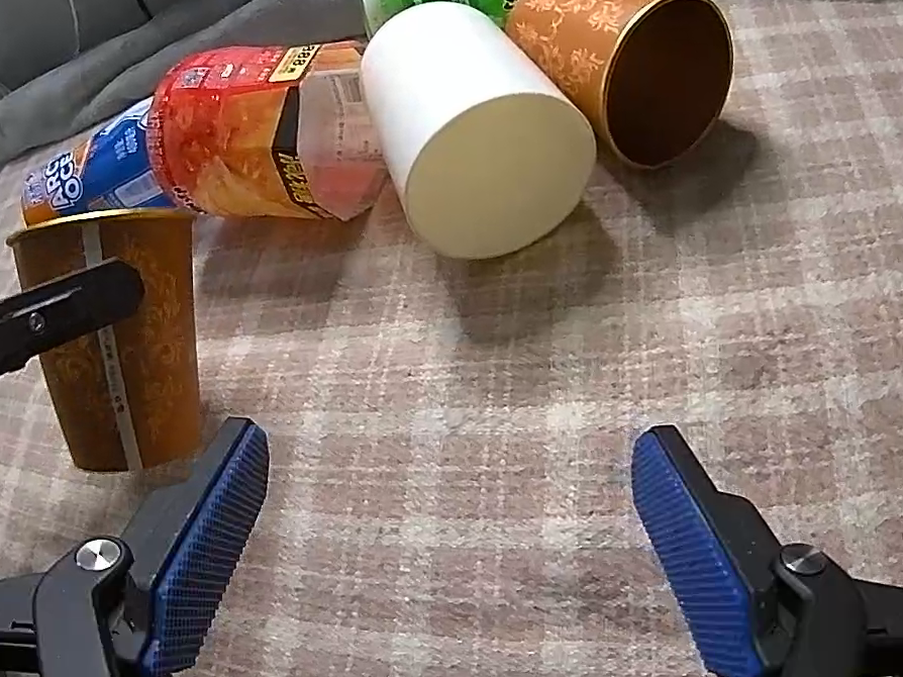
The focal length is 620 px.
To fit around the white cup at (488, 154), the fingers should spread 6.6 centimeters.
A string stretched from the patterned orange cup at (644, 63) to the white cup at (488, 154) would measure 10.3 centimeters.
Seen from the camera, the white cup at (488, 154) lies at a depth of 20.9 centimeters.
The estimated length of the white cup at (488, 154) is 11.0 centimeters.
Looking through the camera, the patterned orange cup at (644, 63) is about 25.7 centimeters away.
